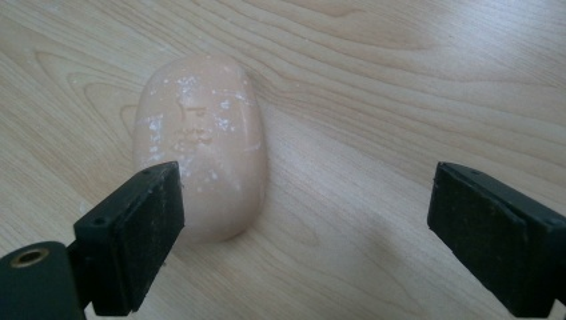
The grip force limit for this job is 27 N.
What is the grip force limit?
27 N
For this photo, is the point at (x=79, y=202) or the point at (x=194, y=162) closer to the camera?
point at (x=194, y=162)
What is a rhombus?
A rhombus is a four-sided flat shape whose sides are all the same length.
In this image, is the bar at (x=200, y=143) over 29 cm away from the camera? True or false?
False
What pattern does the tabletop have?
It has a wavy, light wood-grain pattern.
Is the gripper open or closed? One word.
Open
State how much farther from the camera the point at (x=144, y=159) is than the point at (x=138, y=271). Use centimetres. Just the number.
5.1
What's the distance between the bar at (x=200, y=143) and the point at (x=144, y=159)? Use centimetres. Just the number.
2.4
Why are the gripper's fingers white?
They aren't white; they're black.
